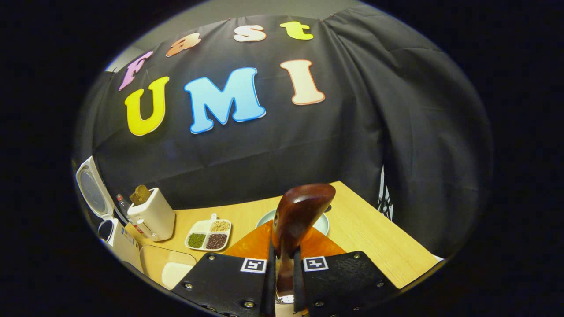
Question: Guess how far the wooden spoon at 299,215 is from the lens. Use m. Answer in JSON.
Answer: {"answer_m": 0.071}

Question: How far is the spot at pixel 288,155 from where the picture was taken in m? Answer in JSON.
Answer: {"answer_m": 0.634}

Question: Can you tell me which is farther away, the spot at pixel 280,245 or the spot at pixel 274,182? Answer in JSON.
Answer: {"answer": "spot at pixel 274,182"}

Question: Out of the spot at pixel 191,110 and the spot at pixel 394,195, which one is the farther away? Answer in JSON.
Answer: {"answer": "spot at pixel 394,195"}

